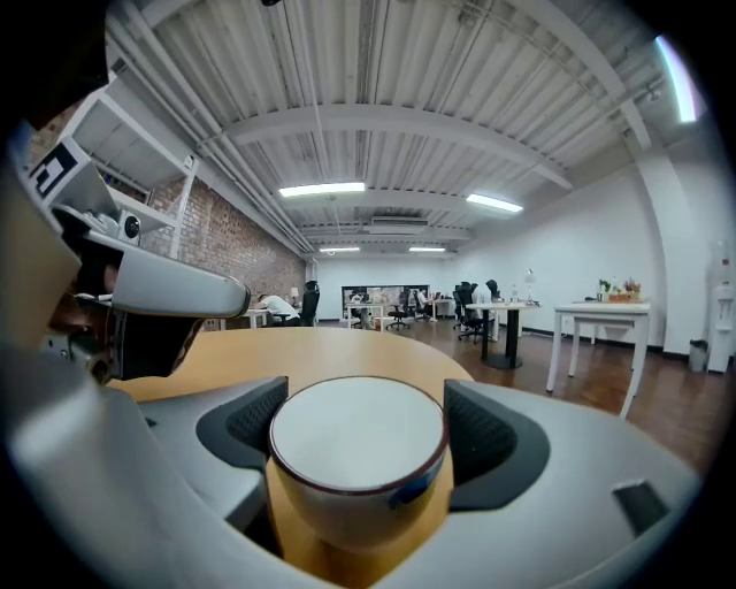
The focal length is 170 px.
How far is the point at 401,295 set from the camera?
15.750 feet

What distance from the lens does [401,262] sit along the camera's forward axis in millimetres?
4807

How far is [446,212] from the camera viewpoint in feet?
11.731

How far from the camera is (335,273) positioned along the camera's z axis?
190.20 inches

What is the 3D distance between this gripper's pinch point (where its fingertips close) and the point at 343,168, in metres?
2.936

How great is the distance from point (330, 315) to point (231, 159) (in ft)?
13.495

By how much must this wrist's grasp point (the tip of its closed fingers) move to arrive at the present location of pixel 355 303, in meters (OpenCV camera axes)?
(-0.246, 0.151, 3.448)

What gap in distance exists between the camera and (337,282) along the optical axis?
190.08 inches

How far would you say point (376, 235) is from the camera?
4.567 metres

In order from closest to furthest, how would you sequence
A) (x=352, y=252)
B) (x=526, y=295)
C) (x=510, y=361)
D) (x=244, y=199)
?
(x=510, y=361) → (x=244, y=199) → (x=526, y=295) → (x=352, y=252)

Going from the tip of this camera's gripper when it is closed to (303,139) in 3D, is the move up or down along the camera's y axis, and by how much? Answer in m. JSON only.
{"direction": "up", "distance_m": 1.955}

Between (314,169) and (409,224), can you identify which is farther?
(409,224)

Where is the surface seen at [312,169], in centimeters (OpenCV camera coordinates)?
(-84.8, -187.7, 224.1)

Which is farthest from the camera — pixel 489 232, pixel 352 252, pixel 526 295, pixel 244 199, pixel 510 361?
pixel 352 252

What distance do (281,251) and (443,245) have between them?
435.7 cm

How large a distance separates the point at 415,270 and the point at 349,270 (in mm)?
1888

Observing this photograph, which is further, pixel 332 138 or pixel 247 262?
pixel 247 262

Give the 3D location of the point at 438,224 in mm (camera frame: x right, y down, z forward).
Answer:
(1891, -1835, 4290)

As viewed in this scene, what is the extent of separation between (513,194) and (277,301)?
4654mm

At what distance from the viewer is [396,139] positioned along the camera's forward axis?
1.740 metres

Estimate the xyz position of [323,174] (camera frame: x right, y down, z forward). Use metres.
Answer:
(-0.697, -1.869, 2.369)

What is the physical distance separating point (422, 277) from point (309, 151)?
13.148 ft

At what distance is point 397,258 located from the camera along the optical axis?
481.2cm

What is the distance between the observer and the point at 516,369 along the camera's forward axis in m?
1.425

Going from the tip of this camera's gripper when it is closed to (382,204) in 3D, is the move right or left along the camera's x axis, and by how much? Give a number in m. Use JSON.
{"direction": "right", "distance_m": 0.260}

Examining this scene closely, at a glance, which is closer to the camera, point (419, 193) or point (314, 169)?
point (314, 169)

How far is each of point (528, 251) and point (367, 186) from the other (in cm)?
339.9
